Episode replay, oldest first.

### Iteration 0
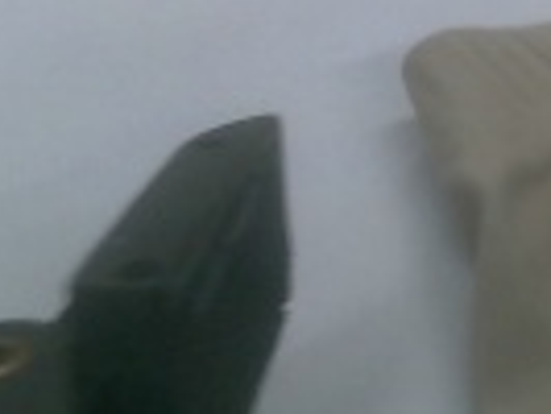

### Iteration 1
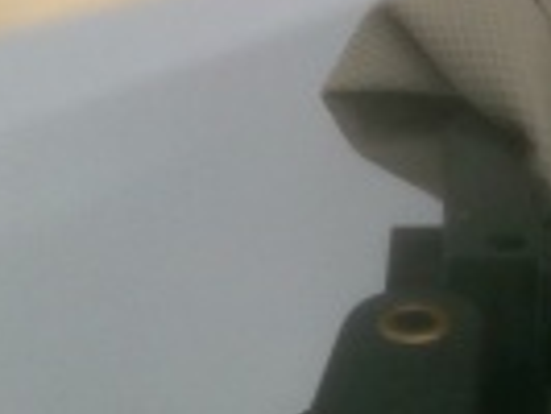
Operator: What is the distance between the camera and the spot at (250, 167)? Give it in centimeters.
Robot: 22.7 cm
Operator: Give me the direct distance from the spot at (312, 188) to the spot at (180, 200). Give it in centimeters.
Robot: 3.2 cm

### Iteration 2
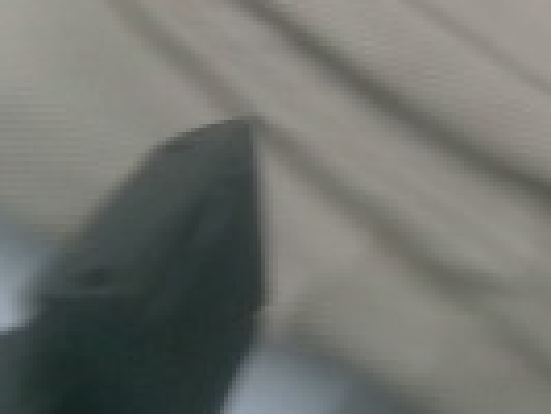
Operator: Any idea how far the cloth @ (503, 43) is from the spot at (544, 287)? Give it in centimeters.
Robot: 5.4 cm
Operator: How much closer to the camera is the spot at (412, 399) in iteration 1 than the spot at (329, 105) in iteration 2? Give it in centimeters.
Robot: 9.2 cm
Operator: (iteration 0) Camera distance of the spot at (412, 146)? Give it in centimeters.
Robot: 15.7 cm
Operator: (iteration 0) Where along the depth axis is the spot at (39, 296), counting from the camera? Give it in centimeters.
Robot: 13.9 cm
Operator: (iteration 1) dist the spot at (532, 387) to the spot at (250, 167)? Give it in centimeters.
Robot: 15.5 cm
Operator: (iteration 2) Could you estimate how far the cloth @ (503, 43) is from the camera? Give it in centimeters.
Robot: 15.8 cm
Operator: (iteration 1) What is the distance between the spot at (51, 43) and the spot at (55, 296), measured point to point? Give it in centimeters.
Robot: 7.5 cm
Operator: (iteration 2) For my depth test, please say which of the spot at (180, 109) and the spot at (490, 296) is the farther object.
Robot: The spot at (180, 109)
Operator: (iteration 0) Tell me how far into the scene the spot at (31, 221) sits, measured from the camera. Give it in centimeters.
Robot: 14.7 cm
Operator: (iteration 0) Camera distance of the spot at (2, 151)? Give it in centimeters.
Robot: 15.4 cm
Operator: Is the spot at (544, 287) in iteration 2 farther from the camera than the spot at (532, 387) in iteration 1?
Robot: Yes
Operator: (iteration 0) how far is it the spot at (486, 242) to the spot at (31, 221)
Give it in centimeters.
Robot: 7.0 cm
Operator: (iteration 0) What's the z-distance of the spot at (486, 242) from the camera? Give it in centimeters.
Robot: 13.6 cm
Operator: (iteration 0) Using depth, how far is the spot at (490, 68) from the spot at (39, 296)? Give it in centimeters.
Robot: 8.1 cm
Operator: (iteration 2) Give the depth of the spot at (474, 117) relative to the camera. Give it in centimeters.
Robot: 14.6 cm
